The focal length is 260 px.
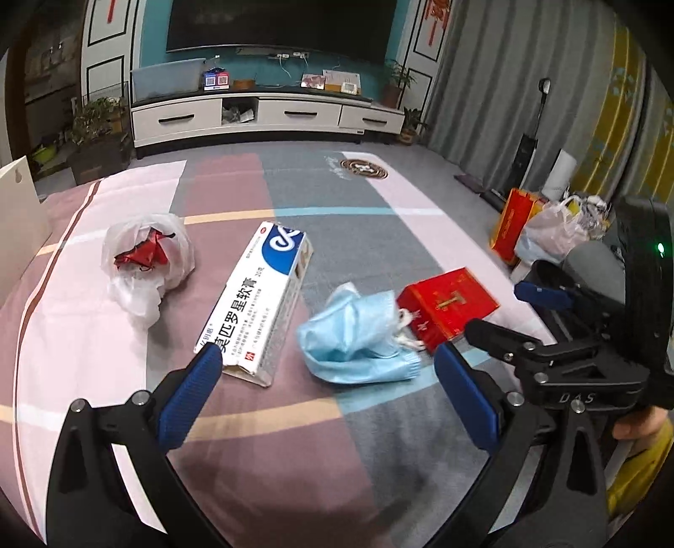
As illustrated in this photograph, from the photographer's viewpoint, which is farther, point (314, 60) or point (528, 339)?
point (314, 60)

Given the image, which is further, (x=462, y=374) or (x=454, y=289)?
(x=454, y=289)

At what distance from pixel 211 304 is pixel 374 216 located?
0.21 metres

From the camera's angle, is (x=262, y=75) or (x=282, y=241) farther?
(x=262, y=75)

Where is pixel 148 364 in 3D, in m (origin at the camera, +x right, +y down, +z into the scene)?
(-0.118, 0.062, 0.134)

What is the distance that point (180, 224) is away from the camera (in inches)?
7.11

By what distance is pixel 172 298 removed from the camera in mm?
174

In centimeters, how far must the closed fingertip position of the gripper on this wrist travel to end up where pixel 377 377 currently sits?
4.4

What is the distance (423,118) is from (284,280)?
270.1 cm

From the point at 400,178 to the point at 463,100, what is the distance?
2.26 m

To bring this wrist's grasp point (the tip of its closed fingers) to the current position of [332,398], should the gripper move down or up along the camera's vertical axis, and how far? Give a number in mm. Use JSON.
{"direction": "down", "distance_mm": 44}

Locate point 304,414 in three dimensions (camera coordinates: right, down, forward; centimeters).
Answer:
(-1.3, 8.5, 13.6)

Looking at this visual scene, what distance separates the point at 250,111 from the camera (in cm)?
142.1

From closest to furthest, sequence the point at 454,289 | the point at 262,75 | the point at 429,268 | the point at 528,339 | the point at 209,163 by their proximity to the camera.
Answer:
the point at 528,339 < the point at 454,289 < the point at 429,268 < the point at 209,163 < the point at 262,75

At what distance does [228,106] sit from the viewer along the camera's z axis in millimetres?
1327

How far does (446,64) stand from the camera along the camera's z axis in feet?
5.54

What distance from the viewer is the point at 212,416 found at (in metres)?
0.12

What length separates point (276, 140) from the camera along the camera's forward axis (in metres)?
1.62

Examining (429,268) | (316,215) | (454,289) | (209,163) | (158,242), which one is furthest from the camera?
(209,163)

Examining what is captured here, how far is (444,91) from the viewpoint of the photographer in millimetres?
1891

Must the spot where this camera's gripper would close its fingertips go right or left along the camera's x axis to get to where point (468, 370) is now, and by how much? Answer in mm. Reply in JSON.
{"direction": "right", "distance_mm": 54}

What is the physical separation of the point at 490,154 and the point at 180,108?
235.5cm

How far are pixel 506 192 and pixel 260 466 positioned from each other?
217.0cm

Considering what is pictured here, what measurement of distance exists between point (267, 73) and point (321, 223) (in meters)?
1.82

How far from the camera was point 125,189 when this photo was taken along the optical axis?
268mm

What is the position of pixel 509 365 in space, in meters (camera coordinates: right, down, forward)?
(0.165, 0.085, 0.179)

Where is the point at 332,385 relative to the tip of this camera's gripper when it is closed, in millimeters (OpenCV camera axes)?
(4, 38, 22)
